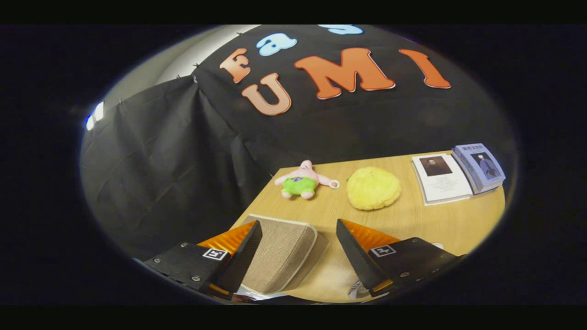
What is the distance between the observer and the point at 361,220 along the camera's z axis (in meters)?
0.373

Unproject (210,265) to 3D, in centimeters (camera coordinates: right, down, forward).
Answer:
(-5.2, 6.4, 6.1)

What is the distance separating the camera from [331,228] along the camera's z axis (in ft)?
1.315

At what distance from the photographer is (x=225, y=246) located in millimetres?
94

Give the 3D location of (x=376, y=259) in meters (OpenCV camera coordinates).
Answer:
(0.050, 0.064, 0.069)

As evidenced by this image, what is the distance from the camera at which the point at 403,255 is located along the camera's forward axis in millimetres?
64

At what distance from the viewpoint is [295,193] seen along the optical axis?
0.549m

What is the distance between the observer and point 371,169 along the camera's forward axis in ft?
1.329

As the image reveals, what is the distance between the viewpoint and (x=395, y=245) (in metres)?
0.079

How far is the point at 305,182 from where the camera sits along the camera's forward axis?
0.538 m

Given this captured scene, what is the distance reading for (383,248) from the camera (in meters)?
0.079

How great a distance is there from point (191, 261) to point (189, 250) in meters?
0.014

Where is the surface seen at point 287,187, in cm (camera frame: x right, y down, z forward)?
(-3.7, 7.0, 56.1)
